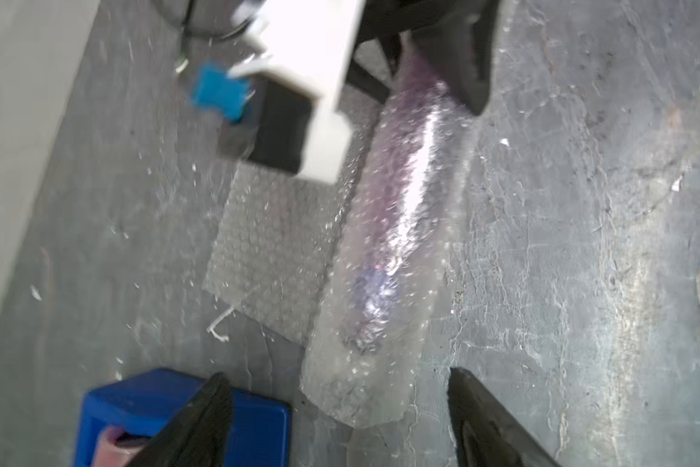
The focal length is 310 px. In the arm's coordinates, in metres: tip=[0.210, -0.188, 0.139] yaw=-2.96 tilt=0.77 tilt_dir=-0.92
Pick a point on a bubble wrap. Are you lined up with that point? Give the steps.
Bubble wrap: at (385, 279)
Where the gripper would land, going straight down: (410, 335)
Error right in the image ~ -0.005 m
Error up in the image ~ 0.033 m
Image right, in the arm's axes = (cos(yaw), sin(yaw)) = (cos(-2.96), sin(-2.96)) = (-0.984, -0.181)
Image up, in the arm's axes = (-sin(yaw), cos(yaw)) = (0.181, -0.984)
Move = error right * image right + error up * image up = -0.005 * (-0.984, -0.181) + 0.033 * (0.181, -0.984) = (0.011, -0.032) m
Target = tip + move = (0.210, -0.188) + (0.011, -0.032) = (0.221, -0.220) m
Length of the move = sqrt(0.011**2 + (-0.032)**2) = 0.034 m
Lined up (within 0.02 m)? 0.034 >= 0.02, so no
